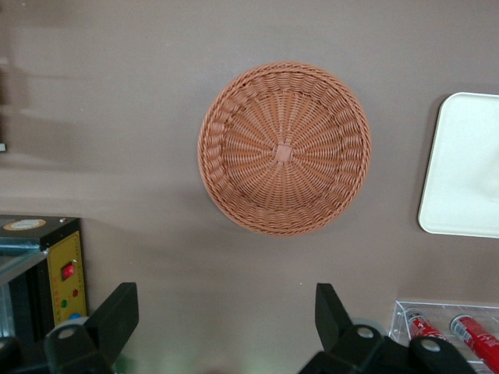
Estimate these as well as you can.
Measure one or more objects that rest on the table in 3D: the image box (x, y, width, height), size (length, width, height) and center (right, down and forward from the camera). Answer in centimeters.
1. round wicker basket: [198, 62, 173, 174], [28.2, 28.1, 5.4], [5.9, -6.2, 53.7] cm

